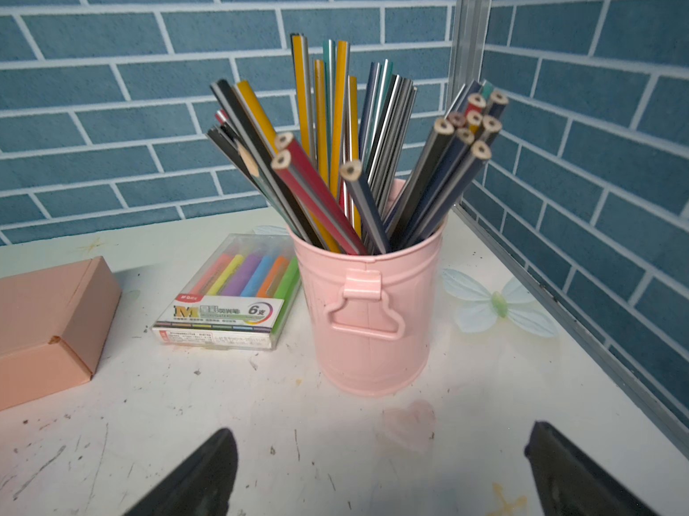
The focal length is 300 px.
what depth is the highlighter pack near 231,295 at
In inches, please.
11.2
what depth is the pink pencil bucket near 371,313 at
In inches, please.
6.4
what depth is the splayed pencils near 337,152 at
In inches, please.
7.1
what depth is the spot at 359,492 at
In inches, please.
6.7
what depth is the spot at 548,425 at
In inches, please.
7.1
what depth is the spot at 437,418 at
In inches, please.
7.7
